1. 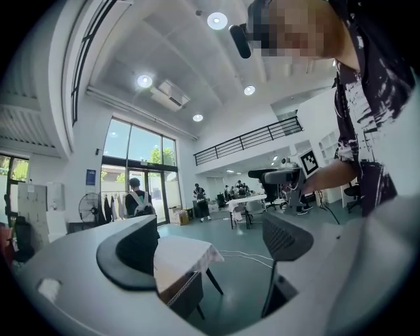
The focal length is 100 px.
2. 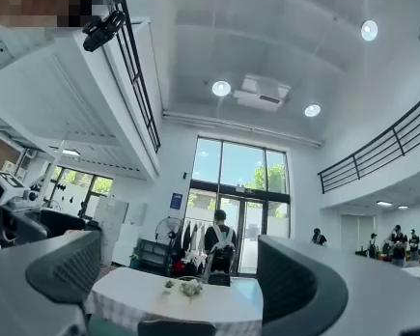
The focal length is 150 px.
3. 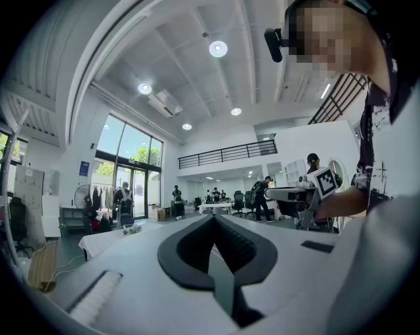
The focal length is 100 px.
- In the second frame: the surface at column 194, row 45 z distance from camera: 11 feet.
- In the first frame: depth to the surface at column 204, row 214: 13 feet.
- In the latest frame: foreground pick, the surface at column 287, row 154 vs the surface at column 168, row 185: The surface at column 287, row 154.
